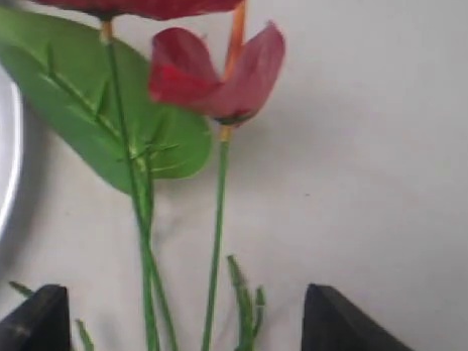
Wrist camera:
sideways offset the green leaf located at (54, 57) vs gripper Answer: 1.9 inches left to line up with the green leaf located at (54, 57).
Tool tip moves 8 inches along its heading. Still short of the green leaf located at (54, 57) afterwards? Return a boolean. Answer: False
